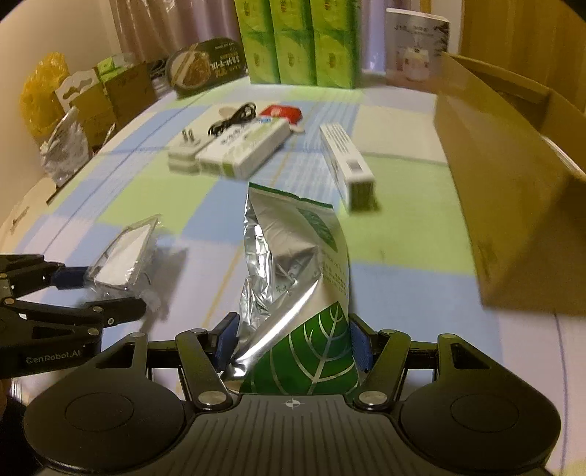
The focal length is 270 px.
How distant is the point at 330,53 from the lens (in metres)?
0.427

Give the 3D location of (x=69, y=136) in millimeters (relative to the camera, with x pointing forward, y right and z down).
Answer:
(796, -945, -503)

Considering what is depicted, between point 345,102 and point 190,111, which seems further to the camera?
point 190,111

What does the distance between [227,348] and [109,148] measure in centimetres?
53.0

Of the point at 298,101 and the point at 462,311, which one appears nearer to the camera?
the point at 462,311

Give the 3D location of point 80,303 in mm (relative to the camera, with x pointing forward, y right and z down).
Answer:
(208, -207, 48)

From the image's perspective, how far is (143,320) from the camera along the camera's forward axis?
19.4cm

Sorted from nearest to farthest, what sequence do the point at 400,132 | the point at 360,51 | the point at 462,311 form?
the point at 462,311 < the point at 400,132 < the point at 360,51

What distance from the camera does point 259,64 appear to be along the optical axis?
1.635 ft

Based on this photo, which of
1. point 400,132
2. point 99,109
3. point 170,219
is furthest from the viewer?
point 99,109

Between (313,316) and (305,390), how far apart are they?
0.032 meters

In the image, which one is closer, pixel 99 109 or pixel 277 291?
pixel 277 291

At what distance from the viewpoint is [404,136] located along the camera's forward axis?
344 millimetres

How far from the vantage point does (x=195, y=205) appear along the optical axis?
0.282 meters

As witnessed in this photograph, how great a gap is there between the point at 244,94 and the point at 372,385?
23.17 inches

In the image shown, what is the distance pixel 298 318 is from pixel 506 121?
194mm

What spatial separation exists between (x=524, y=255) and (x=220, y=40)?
72.5cm

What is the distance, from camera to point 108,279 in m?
0.173

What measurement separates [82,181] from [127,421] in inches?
19.28

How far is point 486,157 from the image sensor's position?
0.176 m

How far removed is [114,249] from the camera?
0.638ft

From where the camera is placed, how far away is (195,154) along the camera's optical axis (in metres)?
0.313

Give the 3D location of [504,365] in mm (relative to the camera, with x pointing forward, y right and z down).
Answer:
(143, 155, 81)
